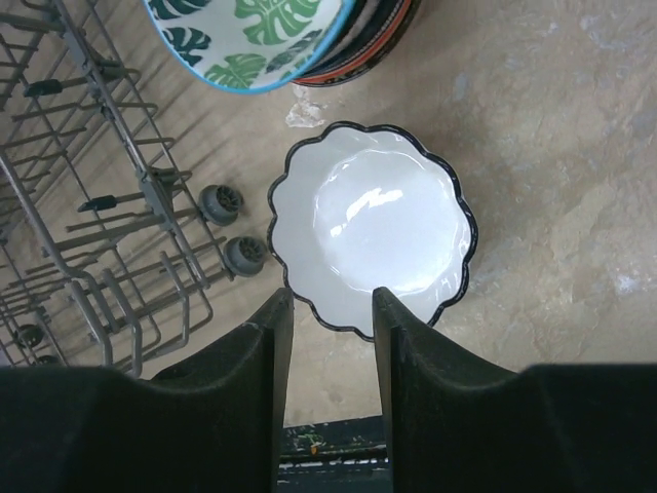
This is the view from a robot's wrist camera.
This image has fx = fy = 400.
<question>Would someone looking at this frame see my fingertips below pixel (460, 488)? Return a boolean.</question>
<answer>False</answer>
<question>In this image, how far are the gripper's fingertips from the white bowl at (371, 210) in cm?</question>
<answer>About 14.7 cm</answer>
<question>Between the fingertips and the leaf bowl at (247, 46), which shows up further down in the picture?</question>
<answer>The fingertips</answer>
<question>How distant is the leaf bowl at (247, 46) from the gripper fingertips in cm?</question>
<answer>About 12.1 cm</answer>
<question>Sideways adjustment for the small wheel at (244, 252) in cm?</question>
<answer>Left 7.2 cm</answer>
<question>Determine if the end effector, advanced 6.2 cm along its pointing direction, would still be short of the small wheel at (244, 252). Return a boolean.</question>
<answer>True</answer>
